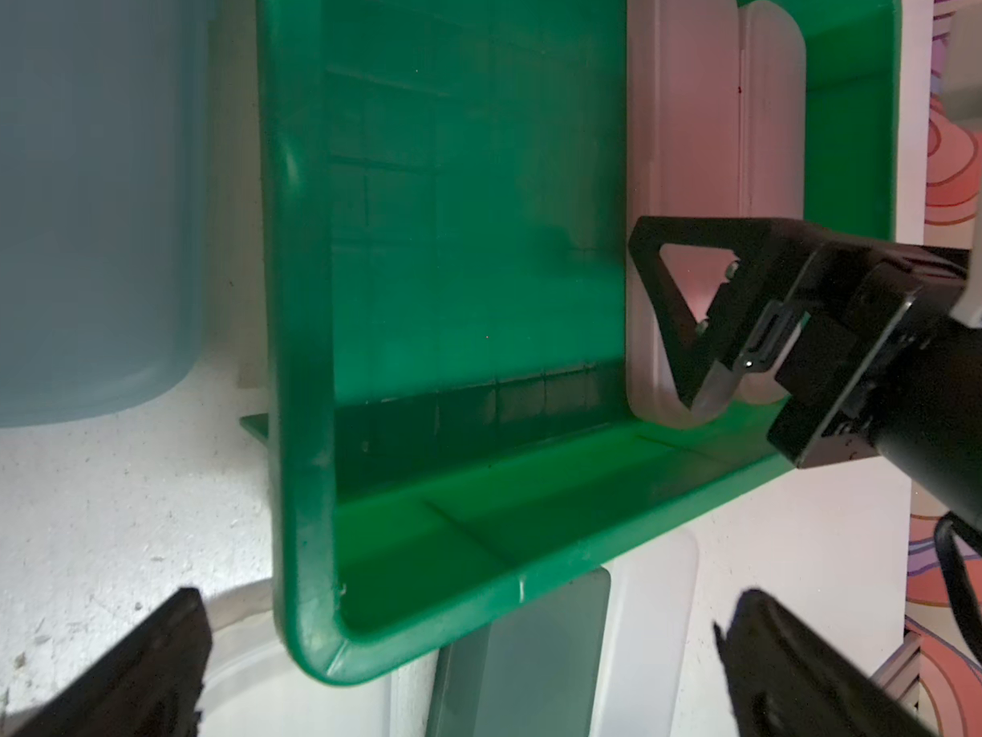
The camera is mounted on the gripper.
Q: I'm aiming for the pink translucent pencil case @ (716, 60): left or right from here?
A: right
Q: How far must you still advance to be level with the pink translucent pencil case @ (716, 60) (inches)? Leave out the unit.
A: 9.3
